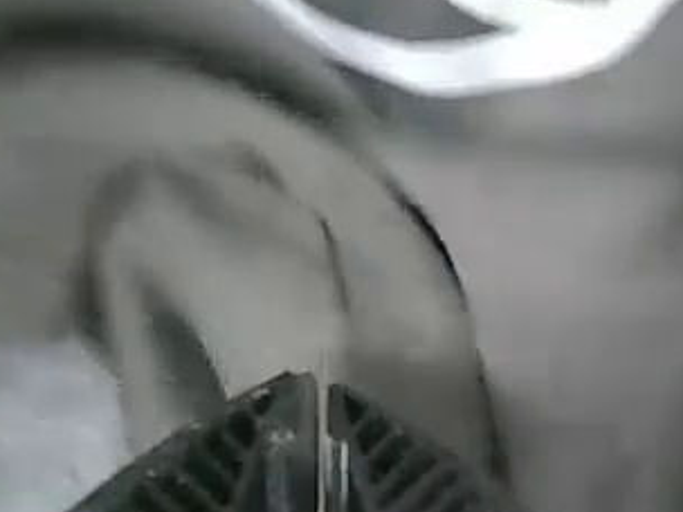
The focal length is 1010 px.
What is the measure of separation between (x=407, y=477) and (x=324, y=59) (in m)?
0.068

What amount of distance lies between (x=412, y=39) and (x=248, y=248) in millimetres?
40

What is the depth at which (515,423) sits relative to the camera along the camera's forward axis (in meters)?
0.162

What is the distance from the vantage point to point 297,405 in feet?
0.427

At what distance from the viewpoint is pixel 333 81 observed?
15.3 centimetres

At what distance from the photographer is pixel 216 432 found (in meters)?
0.121

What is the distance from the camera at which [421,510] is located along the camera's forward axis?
0.108 m

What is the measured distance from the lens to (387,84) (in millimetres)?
154

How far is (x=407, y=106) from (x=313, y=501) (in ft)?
0.201

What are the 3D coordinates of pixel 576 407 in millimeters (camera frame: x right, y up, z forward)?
(37, -24, 160)

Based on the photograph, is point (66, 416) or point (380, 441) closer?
point (380, 441)

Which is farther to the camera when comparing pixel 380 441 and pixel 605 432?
pixel 605 432

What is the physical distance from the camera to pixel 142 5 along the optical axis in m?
0.146

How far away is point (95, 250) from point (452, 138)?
5.8 centimetres

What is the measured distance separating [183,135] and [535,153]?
0.176 ft

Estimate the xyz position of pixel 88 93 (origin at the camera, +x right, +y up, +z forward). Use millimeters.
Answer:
(-37, 24, 152)

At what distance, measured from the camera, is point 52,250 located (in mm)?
160

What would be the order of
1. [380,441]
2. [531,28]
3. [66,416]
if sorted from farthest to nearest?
[66,416], [531,28], [380,441]

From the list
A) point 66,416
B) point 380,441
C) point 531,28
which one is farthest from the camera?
point 66,416

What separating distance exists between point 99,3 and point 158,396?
0.059 metres

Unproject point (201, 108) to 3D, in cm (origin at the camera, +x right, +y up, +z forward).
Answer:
(-2.1, 2.2, 15.3)

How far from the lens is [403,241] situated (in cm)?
15.6

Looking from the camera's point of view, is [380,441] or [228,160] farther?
[228,160]
